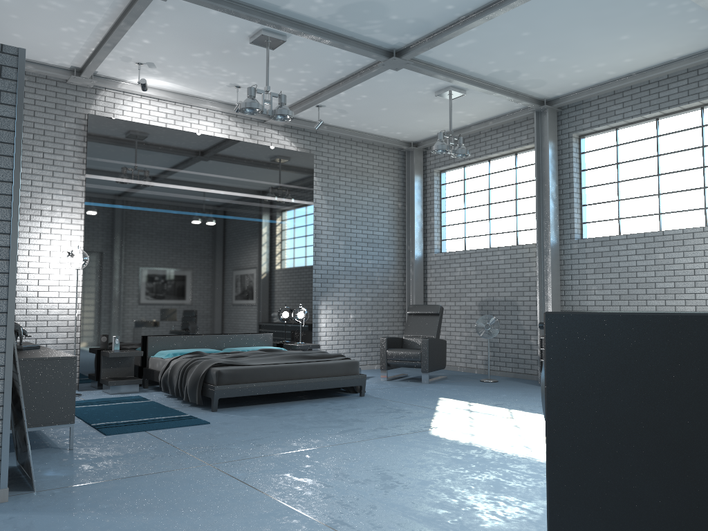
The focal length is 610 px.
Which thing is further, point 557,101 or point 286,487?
point 557,101

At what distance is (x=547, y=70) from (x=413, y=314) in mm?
3963

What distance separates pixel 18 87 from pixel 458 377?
23.8 feet

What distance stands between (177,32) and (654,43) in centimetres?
526

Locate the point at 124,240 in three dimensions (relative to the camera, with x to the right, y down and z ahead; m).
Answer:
(-2.99, -0.32, 7.98)

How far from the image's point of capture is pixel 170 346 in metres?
8.12

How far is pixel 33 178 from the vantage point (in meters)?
7.53

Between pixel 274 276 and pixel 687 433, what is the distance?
29.1 feet

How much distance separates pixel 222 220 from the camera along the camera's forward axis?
28.9 feet

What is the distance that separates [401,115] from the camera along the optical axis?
945cm

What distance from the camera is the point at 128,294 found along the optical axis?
7.98m

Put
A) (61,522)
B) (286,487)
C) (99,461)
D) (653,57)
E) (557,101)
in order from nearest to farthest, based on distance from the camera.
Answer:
(61,522) → (286,487) → (99,461) → (653,57) → (557,101)

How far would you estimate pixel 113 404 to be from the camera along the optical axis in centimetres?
650

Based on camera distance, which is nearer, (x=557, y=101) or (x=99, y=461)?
(x=99, y=461)

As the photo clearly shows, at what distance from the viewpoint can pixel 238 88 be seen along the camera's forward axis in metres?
8.22

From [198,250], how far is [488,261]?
14.7 feet

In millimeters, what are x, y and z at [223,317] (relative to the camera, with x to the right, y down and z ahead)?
(-1859, 735, 8744)

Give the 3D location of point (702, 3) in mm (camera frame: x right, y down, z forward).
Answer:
(3235, -2433, 5686)

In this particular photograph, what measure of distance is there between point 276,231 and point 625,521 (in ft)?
29.3

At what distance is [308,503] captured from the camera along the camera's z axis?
10.8 feet

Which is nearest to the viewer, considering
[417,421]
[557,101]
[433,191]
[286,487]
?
[286,487]

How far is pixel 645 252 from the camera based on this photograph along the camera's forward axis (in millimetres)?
7704

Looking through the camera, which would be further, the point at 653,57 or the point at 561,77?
the point at 561,77
